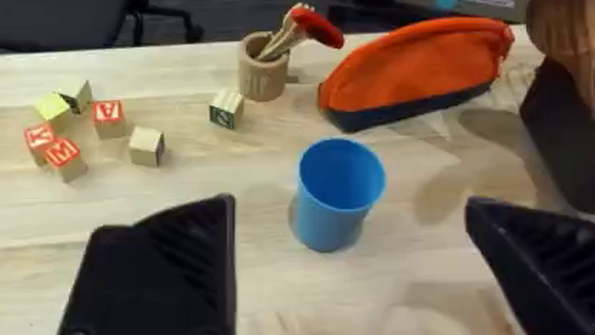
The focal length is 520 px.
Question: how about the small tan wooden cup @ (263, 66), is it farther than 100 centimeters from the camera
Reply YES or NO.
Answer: NO

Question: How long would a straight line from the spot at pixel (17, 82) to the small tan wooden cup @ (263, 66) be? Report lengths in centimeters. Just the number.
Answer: 30.2

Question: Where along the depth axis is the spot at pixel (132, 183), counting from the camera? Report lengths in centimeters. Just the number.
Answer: 54.2

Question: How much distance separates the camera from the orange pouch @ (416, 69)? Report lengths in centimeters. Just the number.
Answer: 60.3

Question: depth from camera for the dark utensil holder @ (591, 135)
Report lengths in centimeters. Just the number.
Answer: 51.2

